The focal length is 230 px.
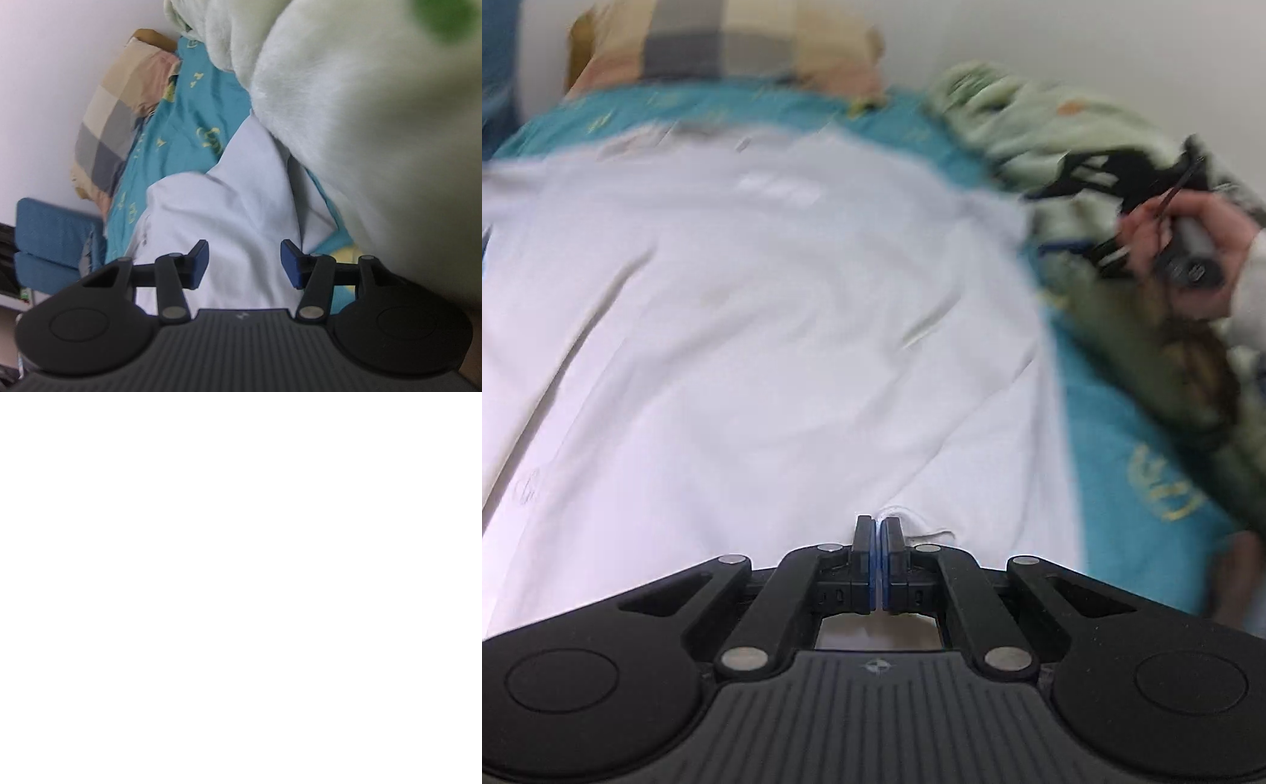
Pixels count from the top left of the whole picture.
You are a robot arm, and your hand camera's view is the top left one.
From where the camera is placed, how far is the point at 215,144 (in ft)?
1.22

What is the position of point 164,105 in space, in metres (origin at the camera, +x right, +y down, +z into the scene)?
(-0.223, -0.261, 0.618)

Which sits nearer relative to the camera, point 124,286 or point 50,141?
point 124,286

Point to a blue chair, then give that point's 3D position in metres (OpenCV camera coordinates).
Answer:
(53, 243), at (-1.108, 0.282, 1.040)

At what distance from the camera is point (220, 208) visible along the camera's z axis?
0.29 metres

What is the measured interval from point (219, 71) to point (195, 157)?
0.19m

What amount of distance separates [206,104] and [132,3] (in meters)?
0.84

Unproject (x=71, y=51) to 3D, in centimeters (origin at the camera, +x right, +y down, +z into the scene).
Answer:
(-76.2, -64.0, 68.6)

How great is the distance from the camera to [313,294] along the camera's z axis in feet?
0.22

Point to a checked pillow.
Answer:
(119,119)

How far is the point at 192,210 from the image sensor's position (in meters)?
0.33

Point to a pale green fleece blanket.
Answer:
[365,104]

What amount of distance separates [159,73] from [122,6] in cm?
49.0

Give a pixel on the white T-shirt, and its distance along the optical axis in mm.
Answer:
(239, 208), 273 mm

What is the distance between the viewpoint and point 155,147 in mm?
551

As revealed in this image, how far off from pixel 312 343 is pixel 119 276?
0.07 meters

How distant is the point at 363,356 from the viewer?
0.04 metres

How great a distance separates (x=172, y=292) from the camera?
68 millimetres

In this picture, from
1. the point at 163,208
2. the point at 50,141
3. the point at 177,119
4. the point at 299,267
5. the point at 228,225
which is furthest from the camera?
the point at 50,141

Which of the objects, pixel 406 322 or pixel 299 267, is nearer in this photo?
pixel 406 322

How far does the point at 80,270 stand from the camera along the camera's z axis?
42.14 inches
